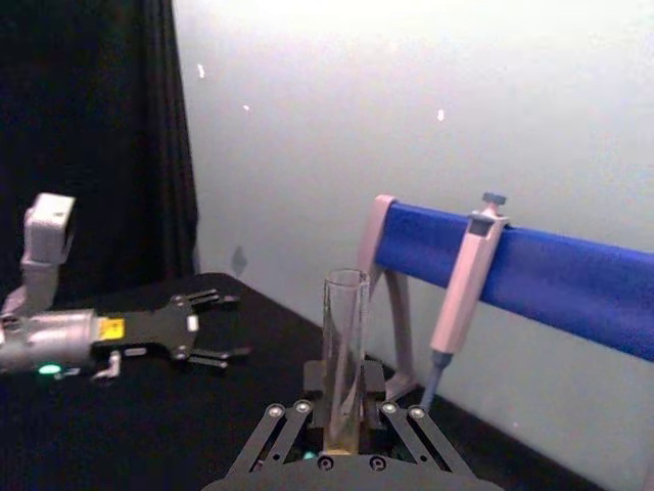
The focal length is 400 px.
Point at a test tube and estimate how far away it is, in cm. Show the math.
Pixel: (353, 291)
Edges: (323, 361), (362, 362)
Apparent size = √((362 − 323)² + (362 − 361)²) = 39 px
Physical size ≈ 1.4 cm
Depth = focal length × physical size ÷ apparent size = 400 × 1.4 ÷ 39 = 14.4 cm
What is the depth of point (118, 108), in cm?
91.0
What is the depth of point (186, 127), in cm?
97.4
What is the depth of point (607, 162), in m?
0.362
